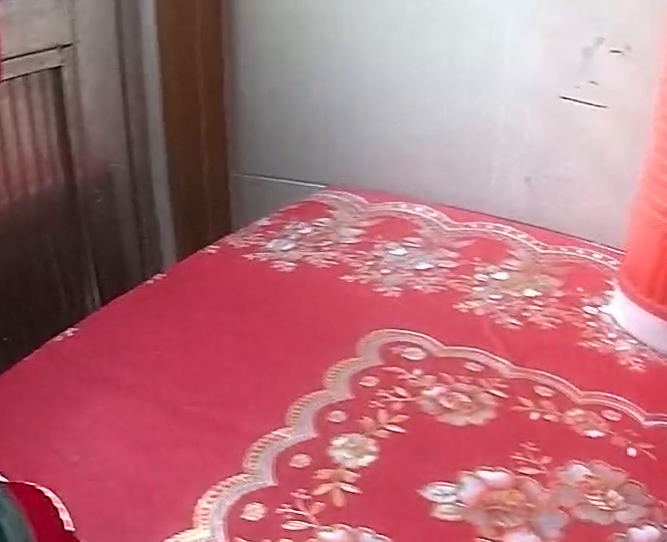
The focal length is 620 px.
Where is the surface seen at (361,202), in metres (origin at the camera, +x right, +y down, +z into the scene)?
(0.033, -0.082, 0.733)

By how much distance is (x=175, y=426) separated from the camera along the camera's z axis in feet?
1.17

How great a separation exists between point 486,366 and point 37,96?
0.55 meters

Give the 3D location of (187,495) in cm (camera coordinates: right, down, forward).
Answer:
(-7.8, 11.5, 30.2)

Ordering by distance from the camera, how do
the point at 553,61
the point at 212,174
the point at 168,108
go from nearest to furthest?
the point at 553,61 → the point at 168,108 → the point at 212,174

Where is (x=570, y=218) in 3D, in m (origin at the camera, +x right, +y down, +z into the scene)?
(0.267, -0.072, 0.675)

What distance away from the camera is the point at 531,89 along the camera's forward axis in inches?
25.56

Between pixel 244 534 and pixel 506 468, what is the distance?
0.15 m

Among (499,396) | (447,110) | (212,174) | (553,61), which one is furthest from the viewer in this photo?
(212,174)

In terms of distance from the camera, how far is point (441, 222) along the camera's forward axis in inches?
26.77

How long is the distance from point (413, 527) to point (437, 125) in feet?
1.76

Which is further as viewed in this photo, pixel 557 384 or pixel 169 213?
pixel 169 213

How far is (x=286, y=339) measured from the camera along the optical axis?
447 millimetres

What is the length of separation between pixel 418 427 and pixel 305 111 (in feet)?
1.77

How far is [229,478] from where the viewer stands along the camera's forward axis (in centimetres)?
31.5

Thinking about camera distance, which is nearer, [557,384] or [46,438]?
[46,438]

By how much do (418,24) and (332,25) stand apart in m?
0.11

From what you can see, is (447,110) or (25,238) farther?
(447,110)

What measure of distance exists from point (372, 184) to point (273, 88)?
186mm

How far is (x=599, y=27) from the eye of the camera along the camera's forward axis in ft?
1.92

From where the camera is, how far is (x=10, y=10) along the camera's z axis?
0.56m

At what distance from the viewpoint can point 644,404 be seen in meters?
0.39

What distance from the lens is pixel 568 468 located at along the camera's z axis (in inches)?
12.86
